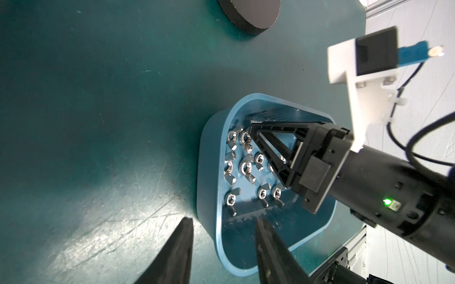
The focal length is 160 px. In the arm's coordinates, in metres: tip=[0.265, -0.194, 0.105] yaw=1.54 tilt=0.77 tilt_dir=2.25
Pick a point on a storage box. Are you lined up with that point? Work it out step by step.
Storage box: pixel (205, 153)
Going straight down, the gripper lands at: (174, 189)
Gap right in the image ≈ 0.021 m
Gap up in the image ≈ 0.037 m
Image right, in the arm's axes = (cos(yaw), sin(yaw)) = (cos(1.54), sin(1.54)) = (0.031, 1.000)
Image up, in the arm's axes = (-sin(yaw), cos(yaw)) = (-1.000, 0.031)
Move = gap right × image right + gap up × image up = 0.021 × (0.031, 1.000) + 0.037 × (-1.000, 0.031) = (-0.036, 0.022) m
Goal = tip + move = (0.265, -0.194) + (-0.036, 0.022) = (0.229, -0.172) m
Length of the move = √((-0.036)² + 0.022²) = 0.042 m
Lined up (within 0.02 m)? 0.042 ≥ 0.02, so no
